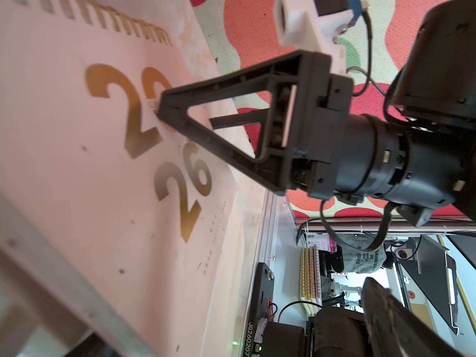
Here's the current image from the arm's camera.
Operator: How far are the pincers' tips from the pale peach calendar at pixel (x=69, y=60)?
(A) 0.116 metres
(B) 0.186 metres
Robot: A
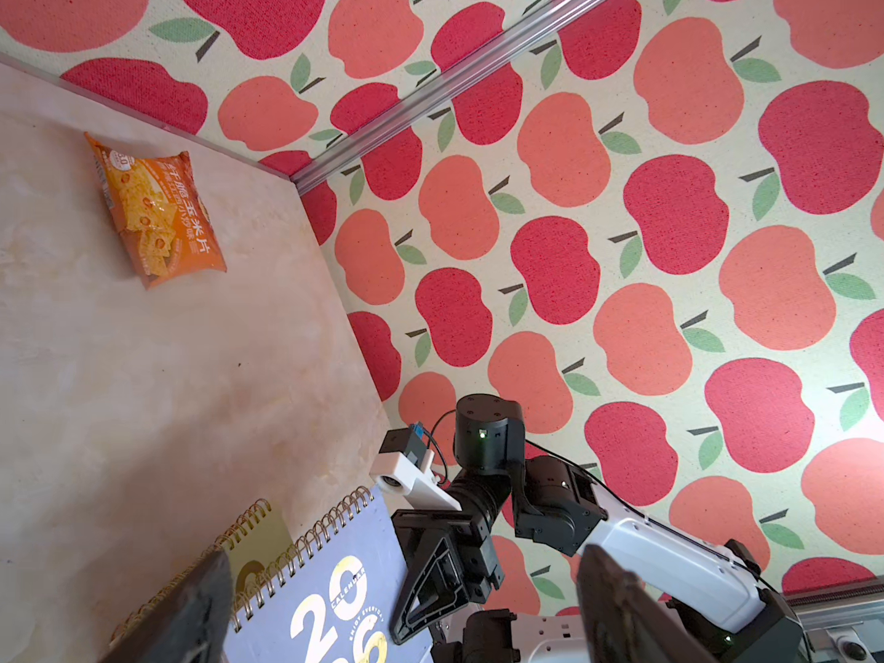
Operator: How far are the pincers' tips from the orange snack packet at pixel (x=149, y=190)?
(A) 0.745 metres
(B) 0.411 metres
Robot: B
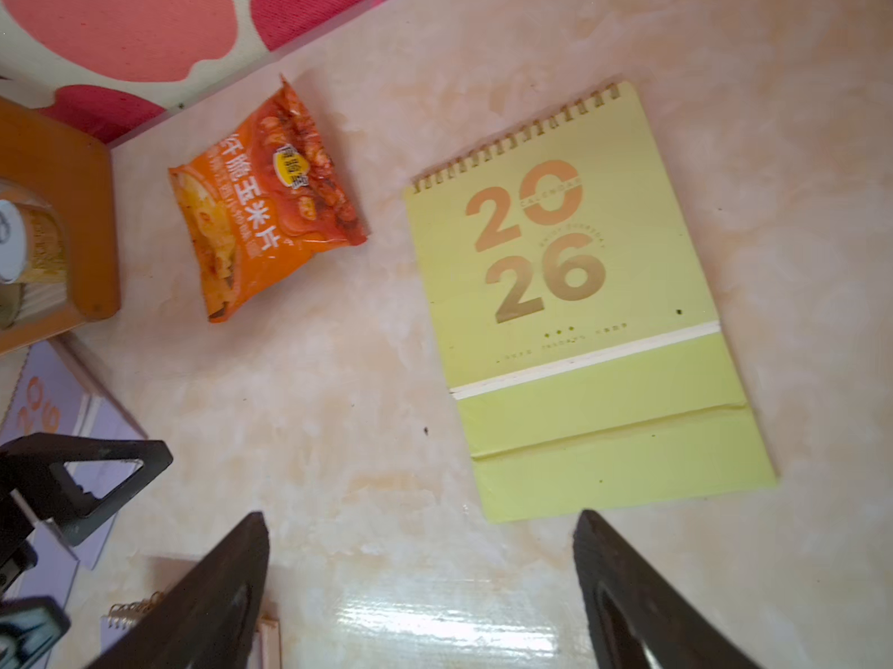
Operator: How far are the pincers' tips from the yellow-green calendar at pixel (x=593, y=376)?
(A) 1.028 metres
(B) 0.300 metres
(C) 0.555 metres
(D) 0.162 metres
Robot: D
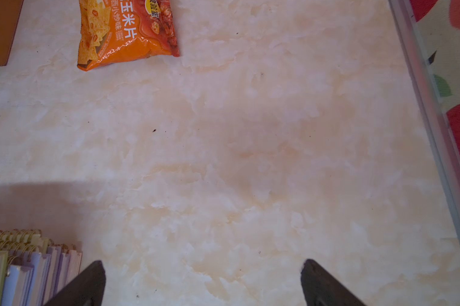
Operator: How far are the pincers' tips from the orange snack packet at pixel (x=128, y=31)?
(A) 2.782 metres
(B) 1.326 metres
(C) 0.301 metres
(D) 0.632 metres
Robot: C
